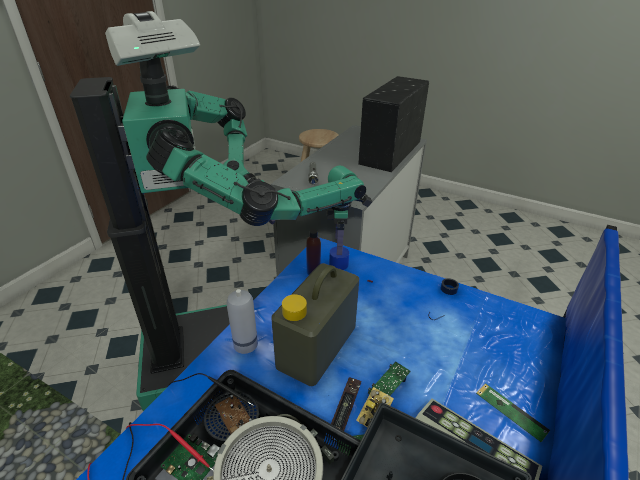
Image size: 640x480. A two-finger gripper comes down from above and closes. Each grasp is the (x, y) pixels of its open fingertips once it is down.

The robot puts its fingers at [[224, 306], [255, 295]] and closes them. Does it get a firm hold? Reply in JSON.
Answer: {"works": true}

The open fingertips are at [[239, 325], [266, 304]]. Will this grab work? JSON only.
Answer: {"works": false, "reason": "misses"}

